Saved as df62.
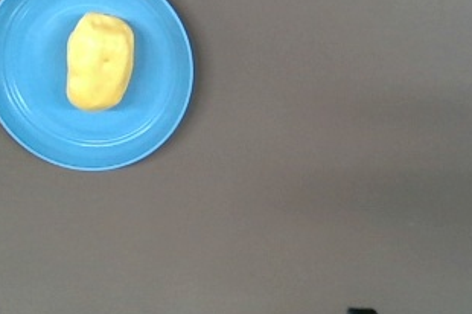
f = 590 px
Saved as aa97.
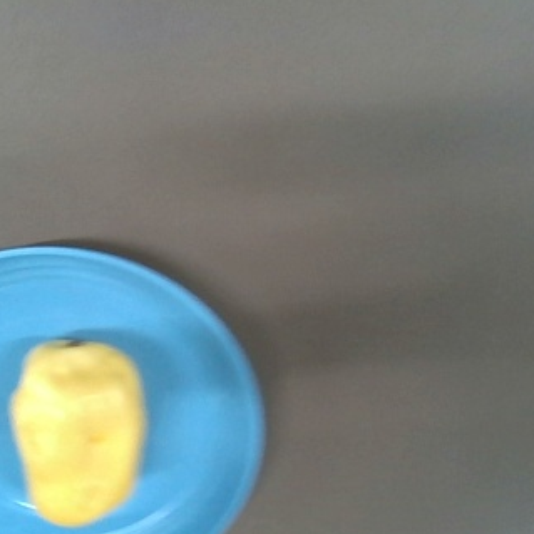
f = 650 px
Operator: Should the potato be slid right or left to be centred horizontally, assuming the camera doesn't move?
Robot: right
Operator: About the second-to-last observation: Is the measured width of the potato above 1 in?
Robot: yes
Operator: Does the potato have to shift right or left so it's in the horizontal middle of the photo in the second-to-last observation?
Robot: right
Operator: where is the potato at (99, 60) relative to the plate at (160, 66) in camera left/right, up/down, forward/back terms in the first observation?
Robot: left 1.9 in; up 0.1 in; back 1.9 in
